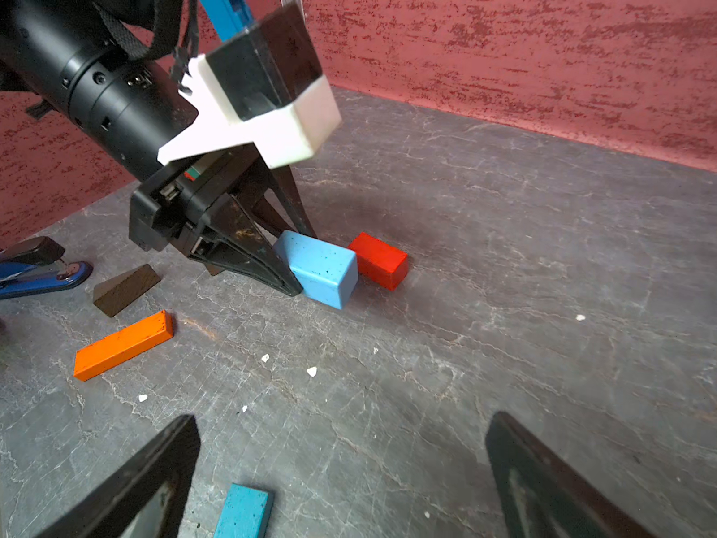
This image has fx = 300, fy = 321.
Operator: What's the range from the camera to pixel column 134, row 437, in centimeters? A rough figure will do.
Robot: 25 cm from the camera.
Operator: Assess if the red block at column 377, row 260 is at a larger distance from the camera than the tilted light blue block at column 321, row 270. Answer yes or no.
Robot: yes
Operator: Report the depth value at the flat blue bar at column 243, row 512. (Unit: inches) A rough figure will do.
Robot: Maybe 8 in.
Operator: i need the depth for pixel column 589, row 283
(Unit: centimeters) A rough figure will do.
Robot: 30 cm or so.
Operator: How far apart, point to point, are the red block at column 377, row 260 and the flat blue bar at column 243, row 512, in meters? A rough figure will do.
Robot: Estimated: 0.21 m.
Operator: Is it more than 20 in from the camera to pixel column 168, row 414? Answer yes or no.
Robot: no
